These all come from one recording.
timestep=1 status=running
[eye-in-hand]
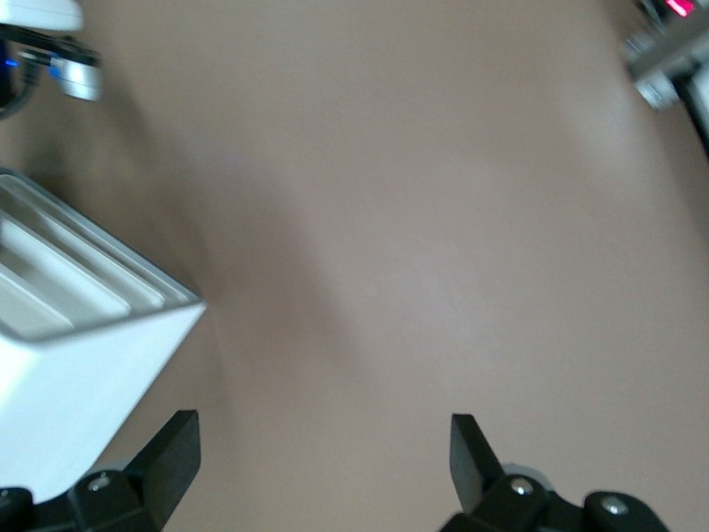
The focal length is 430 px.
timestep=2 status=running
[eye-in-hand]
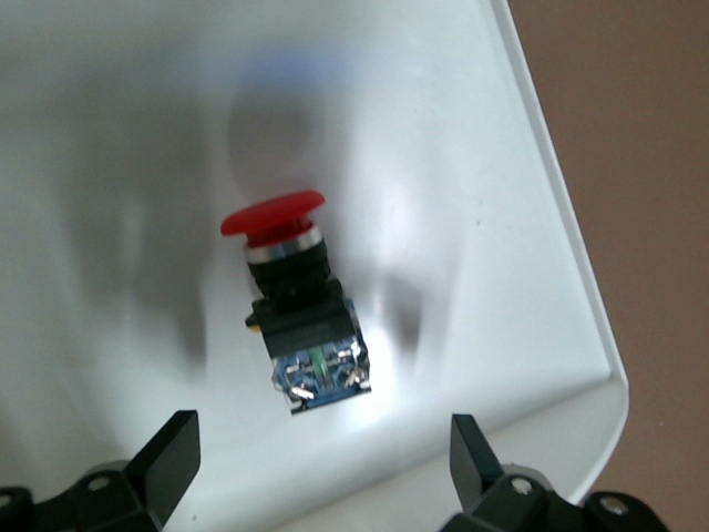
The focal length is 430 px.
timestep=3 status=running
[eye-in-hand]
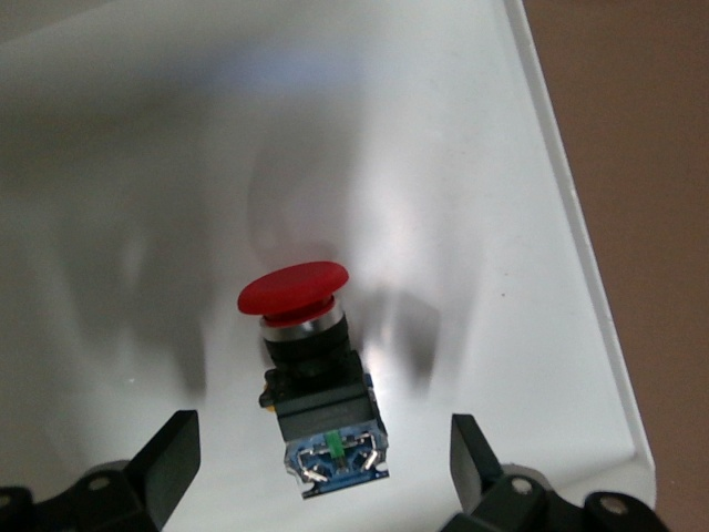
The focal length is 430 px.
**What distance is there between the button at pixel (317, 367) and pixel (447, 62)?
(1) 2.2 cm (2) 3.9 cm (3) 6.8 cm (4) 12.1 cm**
(4) 12.1 cm

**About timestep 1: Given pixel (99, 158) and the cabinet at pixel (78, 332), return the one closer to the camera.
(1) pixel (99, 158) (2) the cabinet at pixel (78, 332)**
(2) the cabinet at pixel (78, 332)

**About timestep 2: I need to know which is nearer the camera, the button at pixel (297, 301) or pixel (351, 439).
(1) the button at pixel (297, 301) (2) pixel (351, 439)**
(1) the button at pixel (297, 301)

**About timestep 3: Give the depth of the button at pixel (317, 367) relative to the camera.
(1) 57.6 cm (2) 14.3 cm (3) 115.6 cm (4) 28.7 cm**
(2) 14.3 cm

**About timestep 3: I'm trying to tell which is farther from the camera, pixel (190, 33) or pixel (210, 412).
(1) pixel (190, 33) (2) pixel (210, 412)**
(2) pixel (210, 412)

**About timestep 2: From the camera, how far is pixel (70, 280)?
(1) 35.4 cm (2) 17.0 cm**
(2) 17.0 cm

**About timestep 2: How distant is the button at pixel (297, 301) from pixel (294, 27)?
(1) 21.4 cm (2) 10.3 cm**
(2) 10.3 cm

